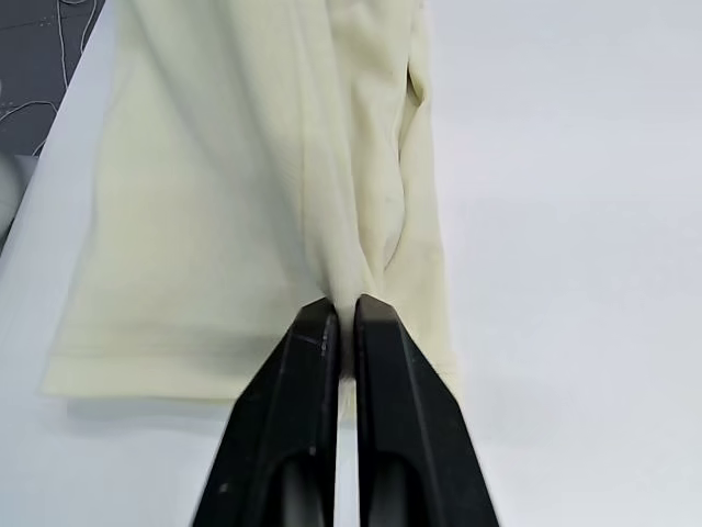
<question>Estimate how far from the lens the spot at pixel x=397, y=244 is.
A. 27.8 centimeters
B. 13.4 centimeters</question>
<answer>B.</answer>
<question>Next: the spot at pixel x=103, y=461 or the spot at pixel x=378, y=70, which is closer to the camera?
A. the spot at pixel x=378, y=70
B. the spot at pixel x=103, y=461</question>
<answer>B.</answer>
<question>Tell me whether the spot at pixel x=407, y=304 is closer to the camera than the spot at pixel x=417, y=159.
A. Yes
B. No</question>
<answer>A.</answer>
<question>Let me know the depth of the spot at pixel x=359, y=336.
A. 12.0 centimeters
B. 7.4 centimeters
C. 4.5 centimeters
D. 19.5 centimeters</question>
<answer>B.</answer>
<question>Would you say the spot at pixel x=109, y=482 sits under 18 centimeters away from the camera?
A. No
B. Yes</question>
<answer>B.</answer>
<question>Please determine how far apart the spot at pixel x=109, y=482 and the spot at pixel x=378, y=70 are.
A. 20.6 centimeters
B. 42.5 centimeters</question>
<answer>A.</answer>
